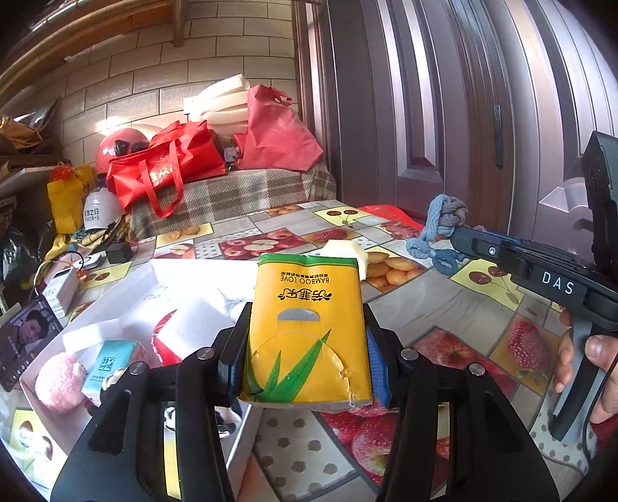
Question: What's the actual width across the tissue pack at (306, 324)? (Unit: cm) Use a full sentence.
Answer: From the image, the width of the tissue pack at (306, 324) is estimated at 4.8 cm.

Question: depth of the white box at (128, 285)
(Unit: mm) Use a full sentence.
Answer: The white box at (128, 285) is at a depth of 293 mm.

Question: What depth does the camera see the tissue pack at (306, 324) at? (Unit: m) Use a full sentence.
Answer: The estimated depth of the tissue pack at (306, 324) from the camera is 0.093 m.

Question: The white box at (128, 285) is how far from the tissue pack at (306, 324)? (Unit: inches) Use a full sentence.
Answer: In the real scene, the tissue pack at (306, 324) and the white box at (128, 285) are separated by 13.5 in, point to point.

